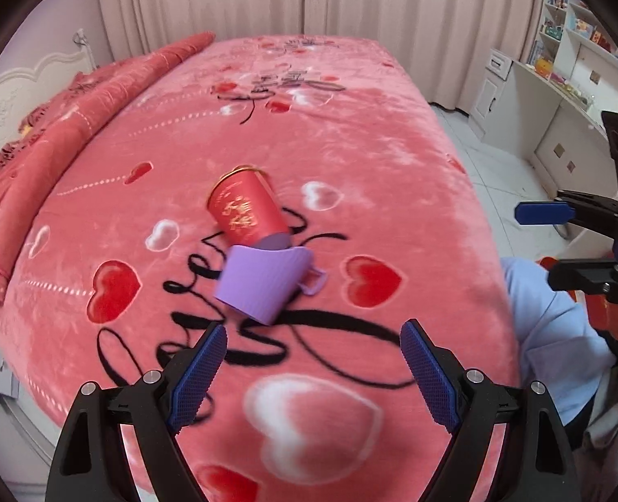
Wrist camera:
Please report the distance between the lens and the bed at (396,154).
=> ~13.8 in
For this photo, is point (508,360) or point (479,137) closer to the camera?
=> point (508,360)
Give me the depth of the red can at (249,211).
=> ~8.7 in
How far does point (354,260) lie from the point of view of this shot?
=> ~9.8 in
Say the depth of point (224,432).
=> ~6.3 in
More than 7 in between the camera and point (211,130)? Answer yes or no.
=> yes
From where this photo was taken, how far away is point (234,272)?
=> ~7.5 in
